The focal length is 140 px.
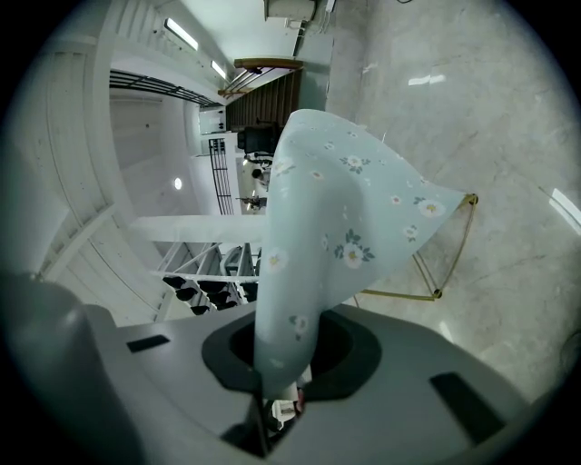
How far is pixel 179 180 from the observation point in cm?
520.5

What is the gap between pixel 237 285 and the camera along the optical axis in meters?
1.173

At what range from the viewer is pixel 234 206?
7245mm

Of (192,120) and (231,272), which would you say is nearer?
(231,272)

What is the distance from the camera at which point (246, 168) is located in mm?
6905

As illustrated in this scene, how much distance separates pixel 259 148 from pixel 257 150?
0.048 m

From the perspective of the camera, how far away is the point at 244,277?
1.146m

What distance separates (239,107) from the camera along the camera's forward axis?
361.6 centimetres

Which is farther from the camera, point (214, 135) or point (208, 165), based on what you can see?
point (208, 165)

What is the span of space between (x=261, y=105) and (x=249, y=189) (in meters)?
4.999

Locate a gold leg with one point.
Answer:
(438,294)

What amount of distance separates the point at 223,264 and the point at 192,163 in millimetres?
7525

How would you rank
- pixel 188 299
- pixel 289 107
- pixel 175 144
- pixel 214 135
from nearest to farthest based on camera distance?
pixel 188 299 < pixel 289 107 < pixel 214 135 < pixel 175 144

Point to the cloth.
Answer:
(336, 219)

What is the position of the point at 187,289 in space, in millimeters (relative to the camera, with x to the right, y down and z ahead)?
(-1119, 602, 1188)

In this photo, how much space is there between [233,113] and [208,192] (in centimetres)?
421.3

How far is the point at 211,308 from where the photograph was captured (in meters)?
1.597

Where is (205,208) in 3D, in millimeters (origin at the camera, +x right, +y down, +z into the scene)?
(-5029, -1359, 7073)

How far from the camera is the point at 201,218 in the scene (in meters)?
1.359
